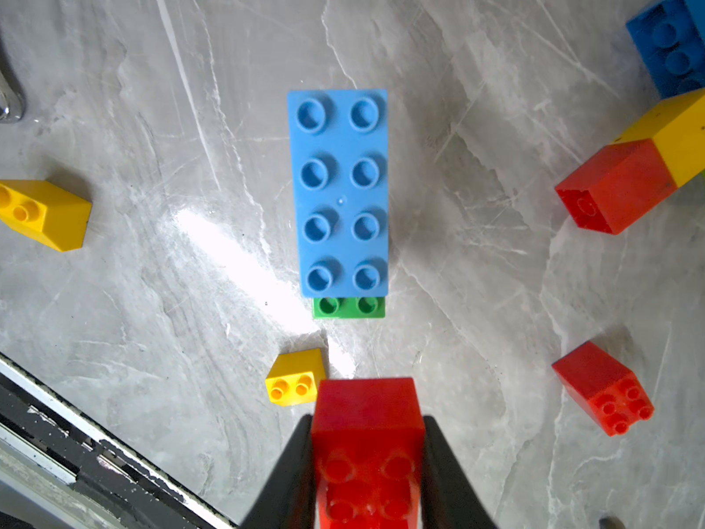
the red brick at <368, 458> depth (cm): 8.2
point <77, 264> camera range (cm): 21.3
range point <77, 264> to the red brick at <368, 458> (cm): 23.7
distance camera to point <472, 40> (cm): 16.9
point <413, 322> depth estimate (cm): 21.1
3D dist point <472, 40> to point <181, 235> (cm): 21.4
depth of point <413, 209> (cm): 19.3
